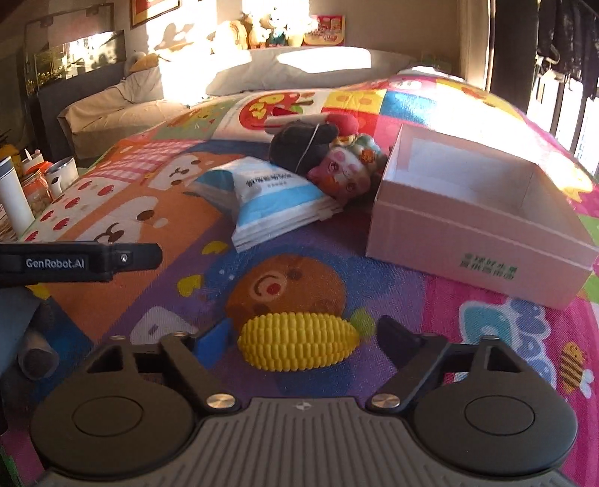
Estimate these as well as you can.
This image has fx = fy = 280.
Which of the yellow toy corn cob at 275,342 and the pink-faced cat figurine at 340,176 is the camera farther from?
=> the pink-faced cat figurine
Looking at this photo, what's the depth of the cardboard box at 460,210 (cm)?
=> 16.5 cm
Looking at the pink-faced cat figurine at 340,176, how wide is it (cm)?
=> 4.4 cm
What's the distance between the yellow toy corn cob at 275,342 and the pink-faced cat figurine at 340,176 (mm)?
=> 160 mm
